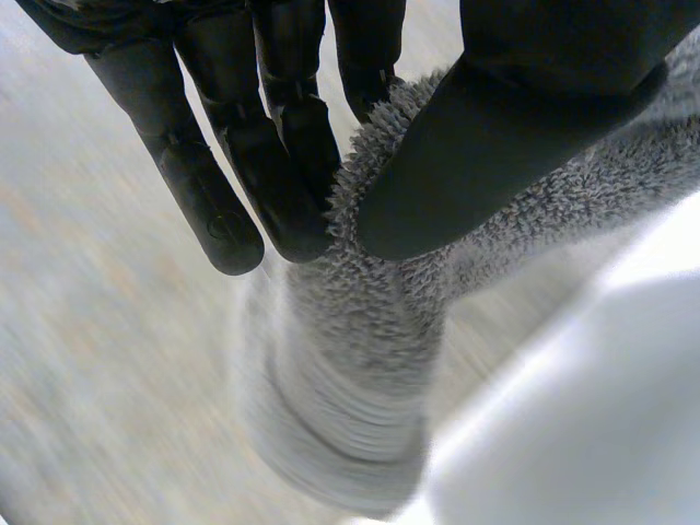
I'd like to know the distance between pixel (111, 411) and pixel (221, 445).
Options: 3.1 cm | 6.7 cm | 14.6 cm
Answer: 14.6 cm
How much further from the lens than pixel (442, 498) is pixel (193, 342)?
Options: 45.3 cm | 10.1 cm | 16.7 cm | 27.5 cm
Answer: 10.1 cm
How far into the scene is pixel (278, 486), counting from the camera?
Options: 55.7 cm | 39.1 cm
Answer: 55.7 cm
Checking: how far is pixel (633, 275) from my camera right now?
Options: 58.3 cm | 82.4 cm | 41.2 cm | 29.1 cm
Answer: 58.3 cm
